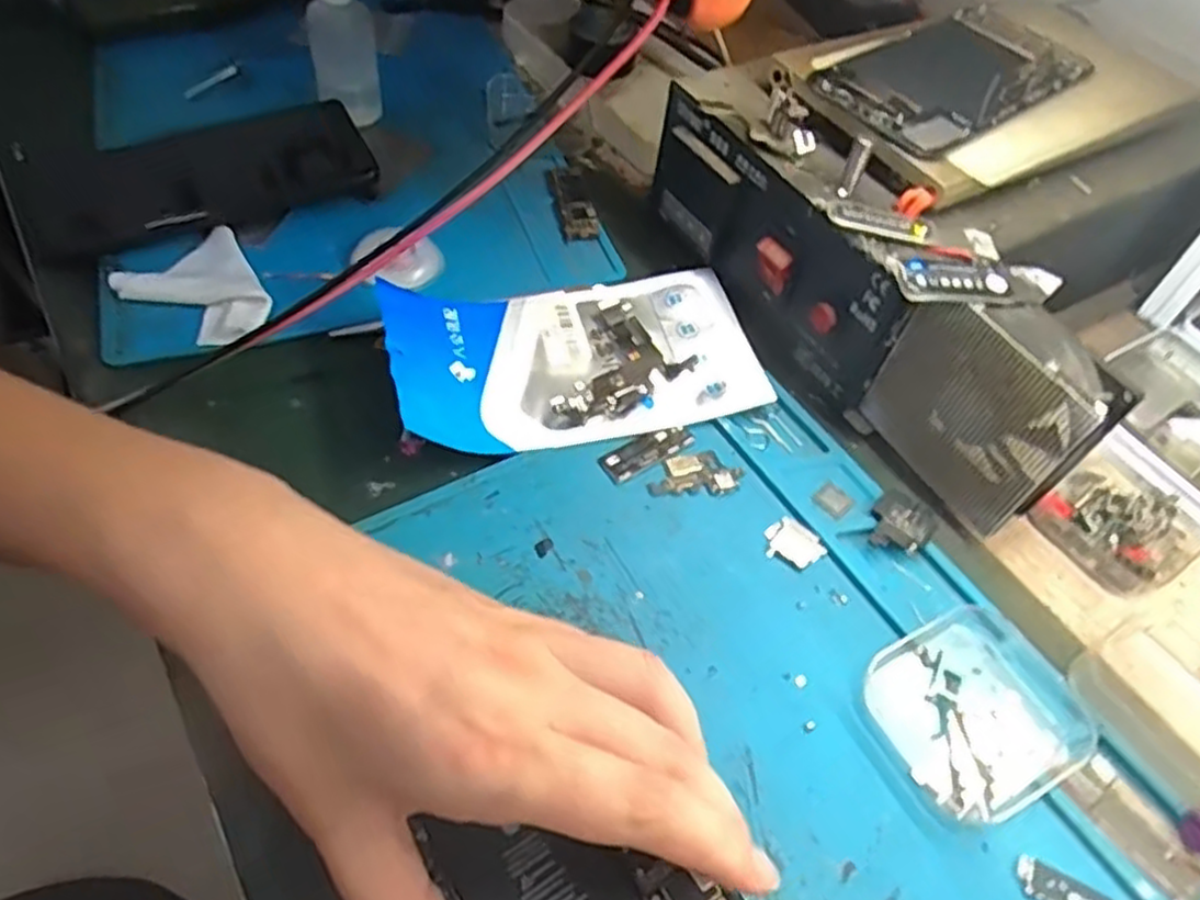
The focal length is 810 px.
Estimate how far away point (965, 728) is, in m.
0.283
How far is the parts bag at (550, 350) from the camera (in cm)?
36.6
